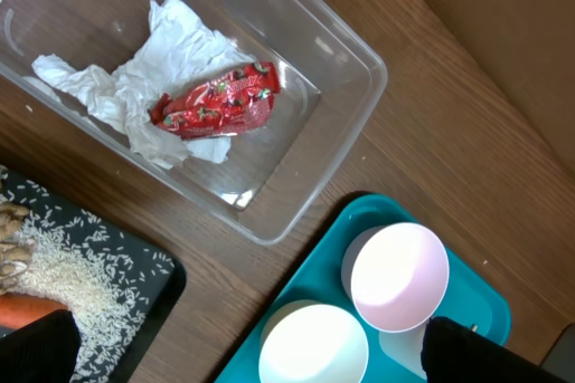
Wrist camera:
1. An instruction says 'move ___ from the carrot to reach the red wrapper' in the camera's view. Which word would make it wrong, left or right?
Left
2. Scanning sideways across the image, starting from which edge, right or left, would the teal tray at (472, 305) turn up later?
Left
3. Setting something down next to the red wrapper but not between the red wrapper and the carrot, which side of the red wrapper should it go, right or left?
Right
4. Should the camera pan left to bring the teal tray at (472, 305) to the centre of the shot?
No
